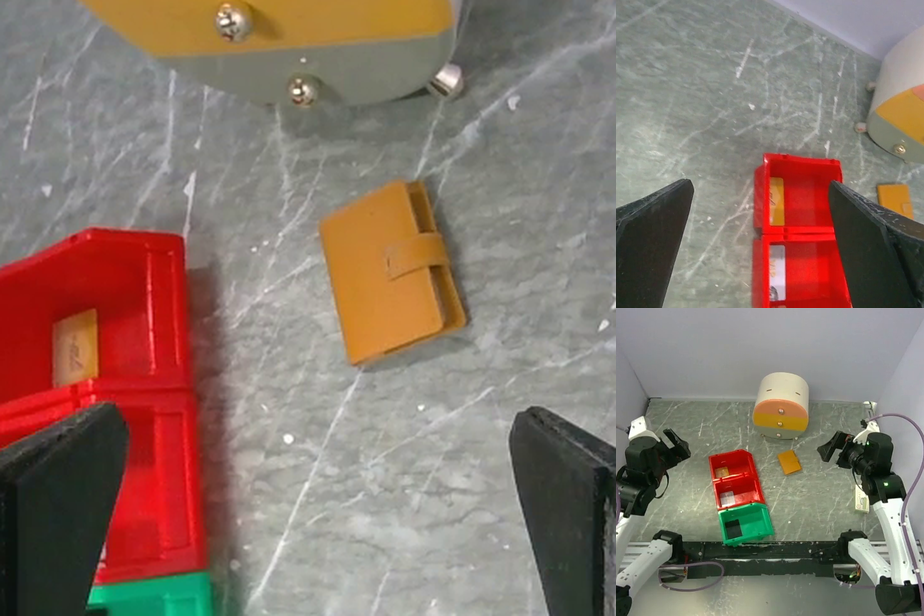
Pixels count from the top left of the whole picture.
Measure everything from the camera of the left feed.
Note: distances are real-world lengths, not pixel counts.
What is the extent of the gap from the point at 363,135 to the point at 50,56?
388mm

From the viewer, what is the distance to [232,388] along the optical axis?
0.484m

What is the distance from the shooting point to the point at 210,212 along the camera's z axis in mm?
533

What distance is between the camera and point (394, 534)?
39.8 cm

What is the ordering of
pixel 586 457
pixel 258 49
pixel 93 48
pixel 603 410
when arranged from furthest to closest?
pixel 93 48 → pixel 258 49 → pixel 603 410 → pixel 586 457

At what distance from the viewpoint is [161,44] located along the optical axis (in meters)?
0.439

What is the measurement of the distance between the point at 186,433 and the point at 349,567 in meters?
0.142

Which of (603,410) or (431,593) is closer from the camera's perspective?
(603,410)

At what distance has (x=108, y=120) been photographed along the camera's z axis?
621 mm

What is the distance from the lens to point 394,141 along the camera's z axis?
0.462 m

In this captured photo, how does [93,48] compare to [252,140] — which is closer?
[252,140]

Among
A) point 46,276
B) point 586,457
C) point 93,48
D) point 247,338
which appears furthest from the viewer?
point 93,48

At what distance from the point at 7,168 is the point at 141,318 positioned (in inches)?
10.45

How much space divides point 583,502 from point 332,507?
33.8 cm

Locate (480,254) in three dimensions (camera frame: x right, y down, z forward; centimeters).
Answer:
(10.9, -3.4, 41.2)

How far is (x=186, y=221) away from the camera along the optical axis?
54.4 cm

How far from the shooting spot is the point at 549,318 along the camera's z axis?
0.381 meters

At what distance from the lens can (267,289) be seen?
48.8 cm

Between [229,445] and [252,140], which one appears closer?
[229,445]

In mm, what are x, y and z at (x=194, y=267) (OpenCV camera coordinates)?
(-89, -31, 529)

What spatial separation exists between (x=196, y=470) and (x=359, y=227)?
19.8 cm

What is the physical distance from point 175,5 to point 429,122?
0.580ft

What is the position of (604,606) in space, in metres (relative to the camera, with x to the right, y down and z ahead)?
(0.044, 0.044, 0.093)
